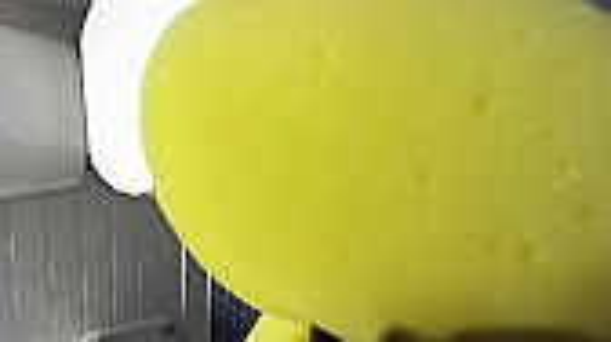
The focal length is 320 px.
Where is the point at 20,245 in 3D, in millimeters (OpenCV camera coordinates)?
(-726, 188, 826)

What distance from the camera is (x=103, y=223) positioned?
0.97m

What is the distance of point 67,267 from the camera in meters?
0.91

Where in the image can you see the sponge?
[383,165]

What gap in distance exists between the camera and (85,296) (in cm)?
94.7

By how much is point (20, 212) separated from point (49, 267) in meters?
0.17

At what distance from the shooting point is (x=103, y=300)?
98.4 centimetres

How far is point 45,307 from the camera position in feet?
2.87

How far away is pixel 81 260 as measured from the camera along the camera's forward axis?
3.054 ft

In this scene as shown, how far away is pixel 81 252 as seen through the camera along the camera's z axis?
92.9 cm

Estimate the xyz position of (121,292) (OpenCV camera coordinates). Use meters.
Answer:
(-0.566, 0.385, 1.021)

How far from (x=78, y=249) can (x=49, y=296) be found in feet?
0.46

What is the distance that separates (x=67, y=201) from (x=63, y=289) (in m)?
0.25

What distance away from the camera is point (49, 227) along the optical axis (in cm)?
86.8
